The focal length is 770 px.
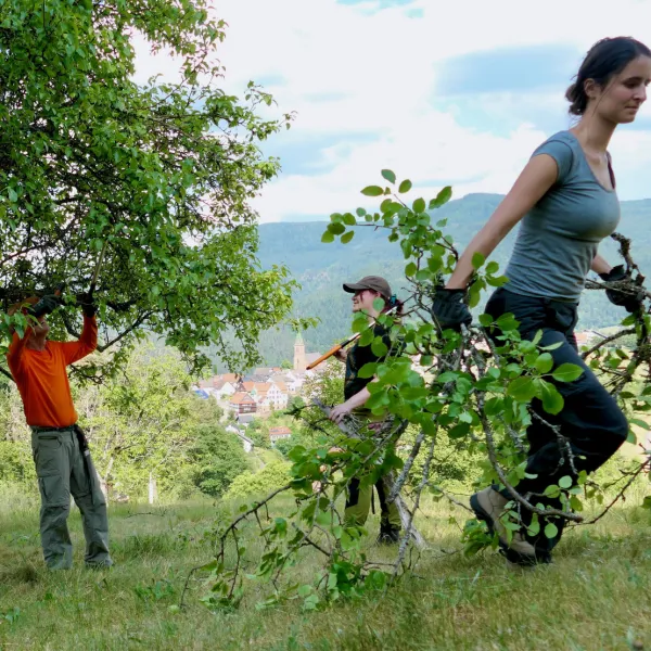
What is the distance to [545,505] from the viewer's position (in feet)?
11.6

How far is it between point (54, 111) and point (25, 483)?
43959 millimetres

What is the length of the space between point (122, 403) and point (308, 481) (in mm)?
9982

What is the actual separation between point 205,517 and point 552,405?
348 inches

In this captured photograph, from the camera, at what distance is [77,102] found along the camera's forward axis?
23.5ft

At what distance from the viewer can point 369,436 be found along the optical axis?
349 cm

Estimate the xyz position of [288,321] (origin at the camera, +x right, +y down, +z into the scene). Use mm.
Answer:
(-638, -65, 13078)

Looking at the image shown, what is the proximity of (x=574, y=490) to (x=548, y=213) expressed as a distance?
3.81 ft

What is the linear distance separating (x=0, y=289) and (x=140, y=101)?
8.80 ft

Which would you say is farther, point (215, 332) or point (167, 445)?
point (167, 445)

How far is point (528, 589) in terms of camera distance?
10.3 feet

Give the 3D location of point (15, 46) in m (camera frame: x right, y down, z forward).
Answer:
(-2.54, -2.29, 6.30)

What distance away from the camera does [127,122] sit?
8.27 m

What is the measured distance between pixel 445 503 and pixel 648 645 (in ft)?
28.8

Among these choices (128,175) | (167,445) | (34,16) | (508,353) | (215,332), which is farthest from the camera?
(167,445)

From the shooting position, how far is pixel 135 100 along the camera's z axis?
864 centimetres

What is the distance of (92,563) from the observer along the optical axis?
693 cm

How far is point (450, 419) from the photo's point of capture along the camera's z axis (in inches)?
111

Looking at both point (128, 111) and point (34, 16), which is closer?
point (34, 16)

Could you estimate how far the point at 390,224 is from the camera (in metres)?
2.98

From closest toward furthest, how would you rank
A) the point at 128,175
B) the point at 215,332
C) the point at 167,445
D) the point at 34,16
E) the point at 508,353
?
the point at 508,353 < the point at 34,16 < the point at 128,175 < the point at 215,332 < the point at 167,445

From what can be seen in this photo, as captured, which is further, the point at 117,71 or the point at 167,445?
the point at 167,445

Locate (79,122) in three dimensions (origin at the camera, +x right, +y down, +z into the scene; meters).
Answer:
(-2.36, -1.95, 7.36)
